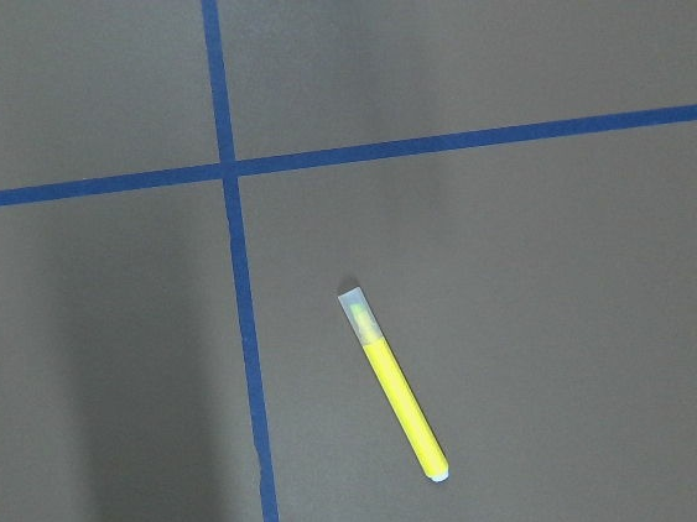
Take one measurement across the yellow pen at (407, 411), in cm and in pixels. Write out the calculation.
Actual span ~ 13.6 cm
Opposite edges: (347, 289), (442, 480)
Span in pixels = sqrt((442 - 347)**2 + (480 - 289)**2) = 213 px
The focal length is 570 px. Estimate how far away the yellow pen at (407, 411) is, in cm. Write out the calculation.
Distance = focal length * actual span / span in pixels = 570 * 13.6 / 213 = 36.4 cm
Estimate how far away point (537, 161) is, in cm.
36.9
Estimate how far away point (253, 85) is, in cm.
36.8
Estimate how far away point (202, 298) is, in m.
0.373
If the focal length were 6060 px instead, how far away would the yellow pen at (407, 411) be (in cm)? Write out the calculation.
Distance = focal length * actual span / span in pixels = 6060 * 13.6 / 213 = 386.9 cm
